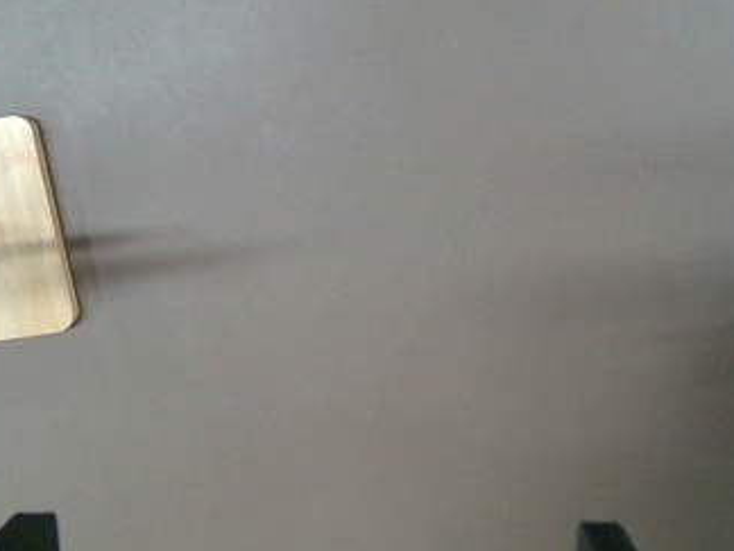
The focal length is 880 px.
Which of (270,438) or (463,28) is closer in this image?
(463,28)

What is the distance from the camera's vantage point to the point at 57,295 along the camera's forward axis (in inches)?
25.21

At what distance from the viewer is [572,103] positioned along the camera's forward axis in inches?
24.12

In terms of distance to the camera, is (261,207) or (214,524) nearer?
(261,207)

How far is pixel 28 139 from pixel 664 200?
0.455m

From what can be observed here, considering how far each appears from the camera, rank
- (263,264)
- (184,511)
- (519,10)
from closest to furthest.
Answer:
(519,10)
(263,264)
(184,511)

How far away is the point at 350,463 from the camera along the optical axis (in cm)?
67.5

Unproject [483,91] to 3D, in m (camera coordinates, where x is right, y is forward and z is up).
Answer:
(0.082, 0.613, 0.129)

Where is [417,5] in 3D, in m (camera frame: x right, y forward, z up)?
(0.035, 0.602, 0.187)

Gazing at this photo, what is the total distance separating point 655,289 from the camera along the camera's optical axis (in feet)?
2.097

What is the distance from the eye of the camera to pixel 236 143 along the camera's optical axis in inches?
24.63

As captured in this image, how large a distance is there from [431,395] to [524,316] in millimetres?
91

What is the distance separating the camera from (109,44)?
613 mm

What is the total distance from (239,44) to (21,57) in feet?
0.511

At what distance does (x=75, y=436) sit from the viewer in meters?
0.677

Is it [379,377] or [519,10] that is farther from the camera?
[379,377]

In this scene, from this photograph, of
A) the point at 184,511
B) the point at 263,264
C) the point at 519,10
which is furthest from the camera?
the point at 184,511

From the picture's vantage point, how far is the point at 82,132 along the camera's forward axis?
0.627 meters

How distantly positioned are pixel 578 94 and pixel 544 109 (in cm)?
2.6

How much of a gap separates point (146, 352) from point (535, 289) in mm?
293

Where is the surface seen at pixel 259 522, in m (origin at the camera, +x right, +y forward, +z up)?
(-0.083, 0.687, -0.190)

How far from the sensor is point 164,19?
1.996 ft

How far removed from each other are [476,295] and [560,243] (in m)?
0.071
